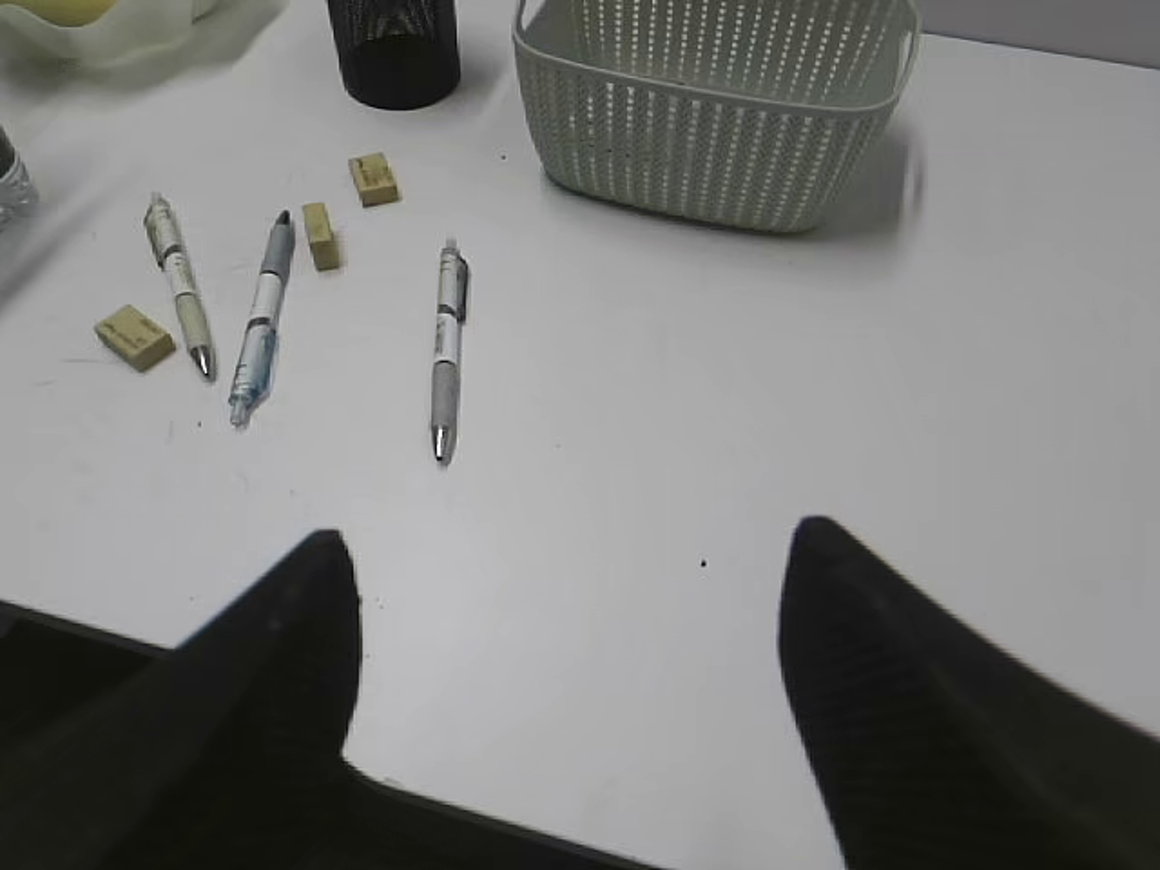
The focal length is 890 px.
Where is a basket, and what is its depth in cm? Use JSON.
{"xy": [731, 113], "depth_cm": 43.5}
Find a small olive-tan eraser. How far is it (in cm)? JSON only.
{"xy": [127, 334], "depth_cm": 43.2}
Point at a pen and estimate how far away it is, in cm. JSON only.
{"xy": [256, 363], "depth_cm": 43.2}
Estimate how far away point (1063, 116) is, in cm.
58.0
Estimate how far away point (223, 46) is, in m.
0.613
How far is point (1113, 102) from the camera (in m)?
0.591
